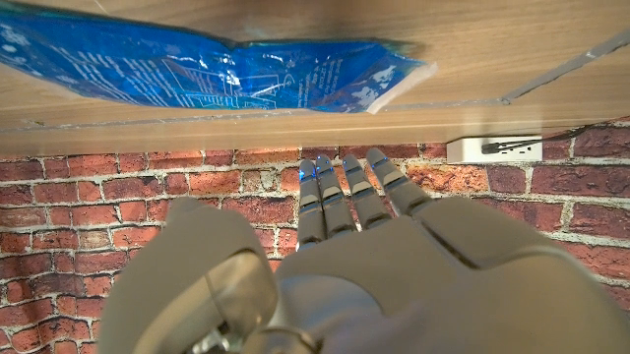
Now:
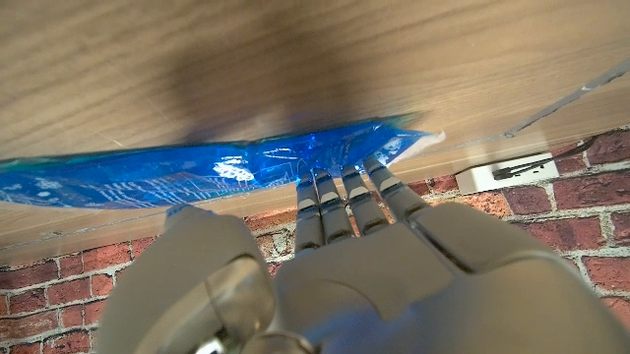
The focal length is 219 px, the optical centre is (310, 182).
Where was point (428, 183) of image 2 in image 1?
[419, 147]
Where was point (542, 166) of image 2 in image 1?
[530, 148]
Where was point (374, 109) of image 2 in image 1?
[375, 27]
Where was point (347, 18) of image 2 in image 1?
out of view
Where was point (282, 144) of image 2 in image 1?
[270, 50]
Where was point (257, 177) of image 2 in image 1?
[243, 83]
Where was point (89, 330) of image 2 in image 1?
[77, 231]
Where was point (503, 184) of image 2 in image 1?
[489, 159]
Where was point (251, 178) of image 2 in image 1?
[237, 83]
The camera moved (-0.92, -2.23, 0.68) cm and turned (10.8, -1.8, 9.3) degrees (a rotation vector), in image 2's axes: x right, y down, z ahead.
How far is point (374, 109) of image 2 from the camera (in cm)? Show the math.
In image 1: (375, 27)
Lens distortion: small, but non-square pixels can throw off triangulation
Depth by eye ~ 13.4 cm
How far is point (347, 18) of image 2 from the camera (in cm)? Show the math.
In image 1: out of view, so can't triangulate
Depth by eye ~ 7.1 cm
